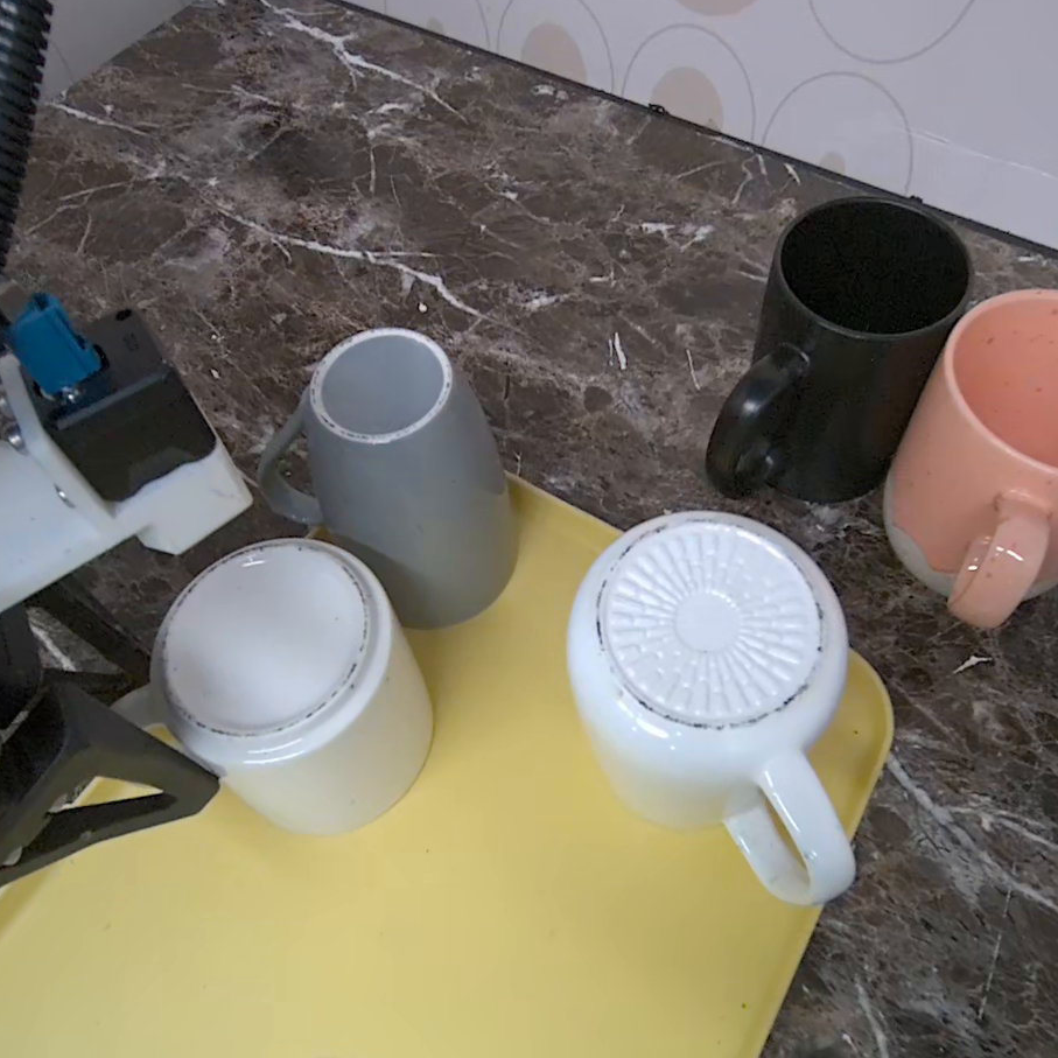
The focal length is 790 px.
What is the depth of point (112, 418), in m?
0.19
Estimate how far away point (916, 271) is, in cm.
34.5
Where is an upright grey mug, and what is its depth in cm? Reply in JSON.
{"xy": [405, 477], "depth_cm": 28.3}
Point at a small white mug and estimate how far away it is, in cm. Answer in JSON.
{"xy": [288, 707], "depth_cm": 25.8}
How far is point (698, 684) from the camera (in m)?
0.24
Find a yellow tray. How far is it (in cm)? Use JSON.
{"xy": [422, 1022], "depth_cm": 28.5}
